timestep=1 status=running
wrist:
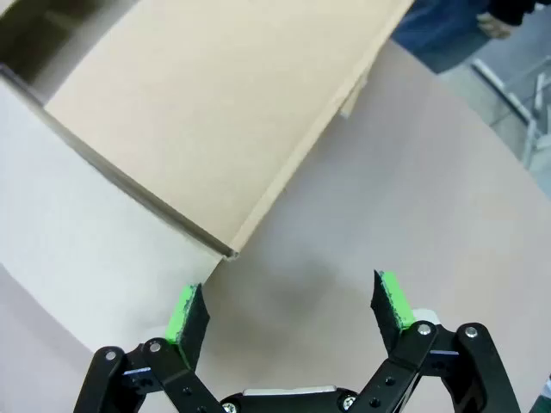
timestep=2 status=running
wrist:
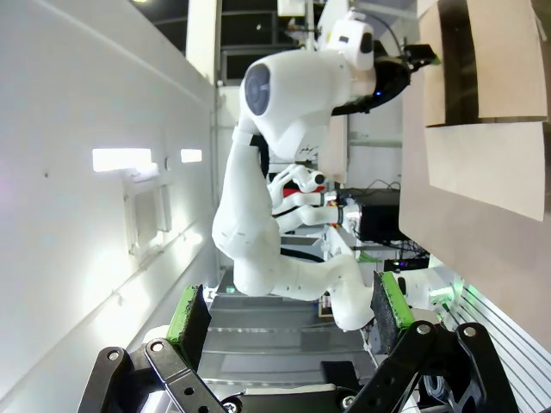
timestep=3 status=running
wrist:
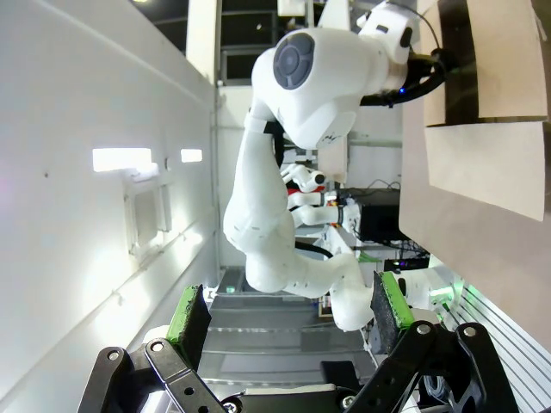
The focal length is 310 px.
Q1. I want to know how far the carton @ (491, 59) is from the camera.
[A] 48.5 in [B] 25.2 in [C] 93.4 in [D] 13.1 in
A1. [D]

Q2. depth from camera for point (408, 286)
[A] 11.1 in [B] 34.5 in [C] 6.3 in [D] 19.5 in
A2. [B]

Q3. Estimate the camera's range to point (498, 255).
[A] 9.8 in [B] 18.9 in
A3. [B]

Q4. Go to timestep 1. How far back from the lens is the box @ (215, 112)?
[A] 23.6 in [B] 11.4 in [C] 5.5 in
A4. [C]

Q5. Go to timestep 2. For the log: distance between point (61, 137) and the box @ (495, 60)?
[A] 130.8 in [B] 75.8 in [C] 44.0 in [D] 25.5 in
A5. [B]

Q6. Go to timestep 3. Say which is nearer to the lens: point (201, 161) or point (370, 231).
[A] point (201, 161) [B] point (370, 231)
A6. [B]

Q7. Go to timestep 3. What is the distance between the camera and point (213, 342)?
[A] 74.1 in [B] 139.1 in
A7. [B]

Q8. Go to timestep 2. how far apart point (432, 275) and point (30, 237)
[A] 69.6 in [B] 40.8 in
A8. [A]

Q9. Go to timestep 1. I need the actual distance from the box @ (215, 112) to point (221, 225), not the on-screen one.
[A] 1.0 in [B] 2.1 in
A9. [B]

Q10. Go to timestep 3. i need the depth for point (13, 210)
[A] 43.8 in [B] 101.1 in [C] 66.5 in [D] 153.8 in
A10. [A]

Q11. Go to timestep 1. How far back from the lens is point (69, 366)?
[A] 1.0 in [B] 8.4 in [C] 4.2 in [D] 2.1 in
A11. [B]

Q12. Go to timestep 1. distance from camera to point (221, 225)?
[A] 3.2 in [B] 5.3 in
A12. [B]

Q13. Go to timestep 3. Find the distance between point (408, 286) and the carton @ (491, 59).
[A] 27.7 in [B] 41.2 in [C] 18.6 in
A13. [A]

